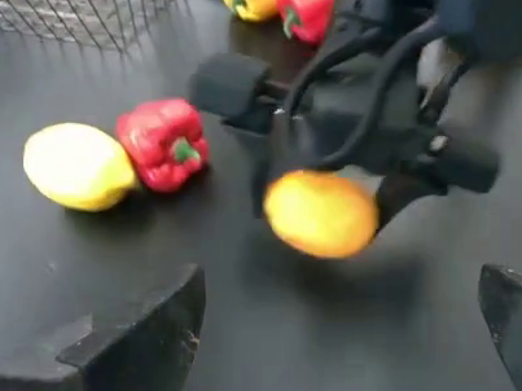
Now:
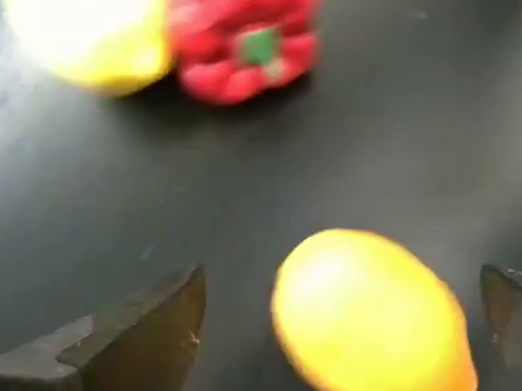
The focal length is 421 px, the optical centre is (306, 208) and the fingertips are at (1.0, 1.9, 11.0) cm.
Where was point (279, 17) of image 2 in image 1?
[188, 133]
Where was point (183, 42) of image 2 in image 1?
[143, 157]
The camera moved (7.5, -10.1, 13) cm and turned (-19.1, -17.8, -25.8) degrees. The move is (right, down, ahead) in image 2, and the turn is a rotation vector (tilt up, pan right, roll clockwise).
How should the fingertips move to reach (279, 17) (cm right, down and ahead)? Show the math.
Match in image 1: (188, 133)
Lens distortion: small
With the camera's turn undone = (188, 133) rotated by (19.1, 17.8, 25.8) degrees = (395, -40)
Disparity in x = 395 - 279 = 116 px
Pixels from centre = 395 - 306 = 89 px
Depth = (focal length × move right - pixels from centre × move ahead) / disparity = (421 × 7.5 - 89 × 13) / 116 = (3157.5 - 1157) / 116 = 2000.5 / 116 = 17.2 cm
Right of the camera = (x - centre x) × depth / focal length = (279 - 306) × 17.2 / 421 = -1.1 cm
Down from the camera = (y - centre y) × depth / focal length = (17 - 208) × 17.2 / 421 = -7.8 cm
From the fingertips = (right, down, depth) - fingertips = (-1.1, -7.8, 17.2) - (1.0, 1.9, 11.0) = (-2.1, -9.7, 6.2) cm
Between the fingers? no
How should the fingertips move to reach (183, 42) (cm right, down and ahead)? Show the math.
Match in image 1: (143, 157)
Lens distortion: small
With the camera's turn undone = (143, 157) rotated by (19.1, 17.8, 25.8) degrees = (340, -29)
Disparity in x = 340 - 183 = 157 px
Pixels from centre = 340 - 306 = 34 px
Depth = (focal length × move right - pixels from centre × move ahead) / disparity = (421 × 7.5 - 34 × 13) / 157 = (3157.5 - 442) / 157 = 2715.5 / 157 = 17.3 cm
Right of the camera = (x - centre x) × depth / focal length = (183 - 306) × 17.3 / 421 = -5.1 cm
Down from the camera = (y - centre y) × depth / focal length = (42 - 208) × 17.3 / 421 = -6.8 cm
From the fingertips = (right, down, depth) - fingertips = (-5.1, -6.8, 17.3) - (1.0, 1.9, 11.0) = (-6.1, -8.7, 6.3) cm
Between the fingers? no
